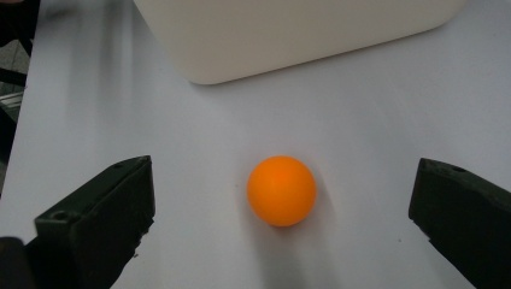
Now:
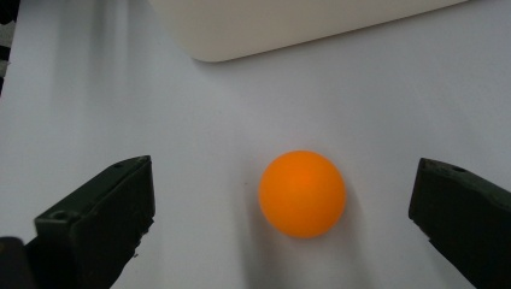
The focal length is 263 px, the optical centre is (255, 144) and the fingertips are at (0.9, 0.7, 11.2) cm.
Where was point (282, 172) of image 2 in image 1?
[265, 173]
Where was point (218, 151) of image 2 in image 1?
[212, 158]
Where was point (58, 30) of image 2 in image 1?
[71, 59]
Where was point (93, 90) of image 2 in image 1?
[102, 107]
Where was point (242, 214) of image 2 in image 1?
[234, 213]
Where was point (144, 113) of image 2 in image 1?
[148, 127]
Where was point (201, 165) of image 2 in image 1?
[198, 171]
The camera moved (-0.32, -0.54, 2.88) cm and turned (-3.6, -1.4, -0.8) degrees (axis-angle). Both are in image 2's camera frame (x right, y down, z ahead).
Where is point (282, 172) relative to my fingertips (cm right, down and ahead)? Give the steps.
Match in image 1: (265, 173)
Lens distortion: small
With the camera's turn undone = (265, 173) rotated by (3.6, 1.4, 0.8) degrees = (271, 157)
Disparity in y = 157 - 172 = -15 px
Pixels from centre = 157 - 144 = 13 px
Depth = (focal length · move down - pixels from centre · move ahead) / disparity = (263 · (-0.54) - 13 · 2.88) / (-15) = (-142.02 - 37.44) / (-15) = -179.46 / (-15) = 12.0 cm
Right of the camera = (x - centre x) · depth / focal length = (282 - 255) · 12.0 / 263 = 1.2 cm
Down from the camera = (y - centre y) · depth / focal length = (172 - 144) · 12.0 / 263 = 1.3 cm
From the fingertips = (right, down, depth) - fingertips = (1.2, 1.3, 12.0) - (0.9, 0.7, 11.2) = (0.3, 0.6, 0.8) cm
If I closed now, would that point be between the fingertips? yes
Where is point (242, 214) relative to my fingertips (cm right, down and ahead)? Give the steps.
Match in image 1: (234, 213)
Lens distortion: small
With the camera's turn undone = (234, 213) rotated by (3.6, 1.4, 0.8) degrees = (240, 195)
Disparity in y = 195 - 214 = -19 px
Pixels from centre = 195 - 144 = 51 px
Depth = (focal length · move down - pixels from centre · move ahead) / disparity = (263 · (-0.54) - 51 · 2.88) / (-19) = (-142.02 - 146.88) / (-19) = -288.9 / (-19) = 15.2 cm
Right of the camera = (x - centre x) · depth / focal length = (242 - 255) · 15.2 / 263 = -0.8 cm
Down from the camera = (y - centre y) · depth / focal length = (214 - 144) · 15.2 / 263 = 4.0 cm
From the fingertips = (right, down, depth) - fingertips = (-0.8, 4.0, 15.2) - (0.9, 0.7, 11.2) = (-1.7, 3.3, 4.0) cm
If I closed now, would that point be between the fingertips? no
